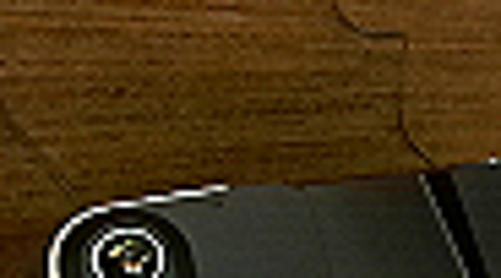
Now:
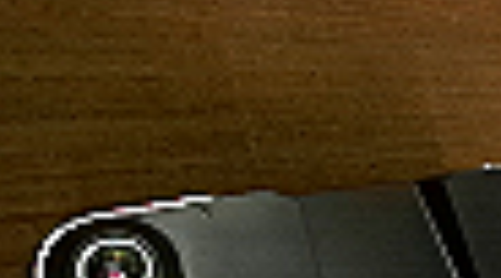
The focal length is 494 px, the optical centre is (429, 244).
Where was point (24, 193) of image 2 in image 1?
[34, 185]
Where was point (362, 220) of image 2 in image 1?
[369, 212]
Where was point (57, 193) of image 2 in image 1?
[66, 185]
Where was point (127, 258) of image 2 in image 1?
[139, 247]
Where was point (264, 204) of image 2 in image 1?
[273, 195]
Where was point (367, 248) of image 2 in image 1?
[375, 239]
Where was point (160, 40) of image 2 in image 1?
[166, 33]
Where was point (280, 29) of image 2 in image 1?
[285, 21]
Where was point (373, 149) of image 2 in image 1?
[378, 141]
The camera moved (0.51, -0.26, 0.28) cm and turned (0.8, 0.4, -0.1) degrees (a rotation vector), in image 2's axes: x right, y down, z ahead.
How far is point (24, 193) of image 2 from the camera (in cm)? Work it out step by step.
In image 1: (34, 185)
Lens distortion: small
Without the rotation = (34, 185) rotated by (-0.8, -0.4, 0.1) degrees = (29, 191)
Parallax in x = 29 - 24 = 5 px, too small to triangulate
Depth by eye ≈ 63.8 cm
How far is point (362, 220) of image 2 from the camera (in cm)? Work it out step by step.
In image 1: (369, 212)
Lens distortion: small
Without the rotation = (369, 212) rotated by (-0.8, -0.4, 0.1) degrees = (366, 219)
Parallax in x = 366 - 362 = 4 px, too small to triangulate
Depth by eye ≈ 59.9 cm
